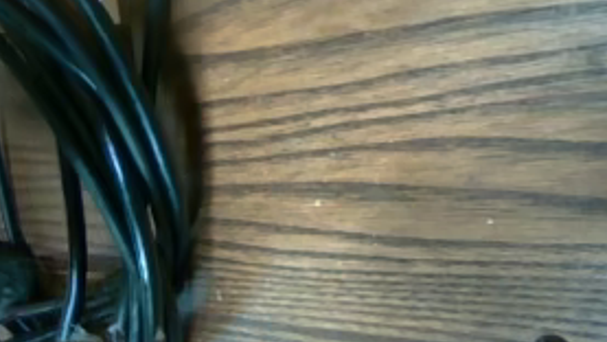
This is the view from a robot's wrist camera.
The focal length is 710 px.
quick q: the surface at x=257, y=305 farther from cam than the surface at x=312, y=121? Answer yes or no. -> yes
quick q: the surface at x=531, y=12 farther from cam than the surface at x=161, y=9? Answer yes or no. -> no
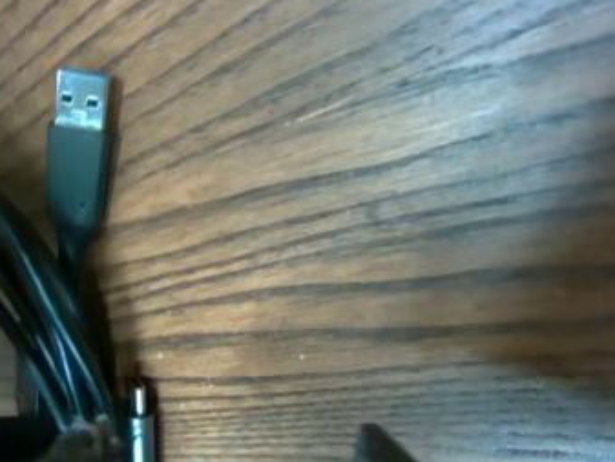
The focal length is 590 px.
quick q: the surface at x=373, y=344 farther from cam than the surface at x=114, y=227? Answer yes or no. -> no
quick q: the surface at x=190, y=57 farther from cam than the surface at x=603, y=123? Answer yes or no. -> yes
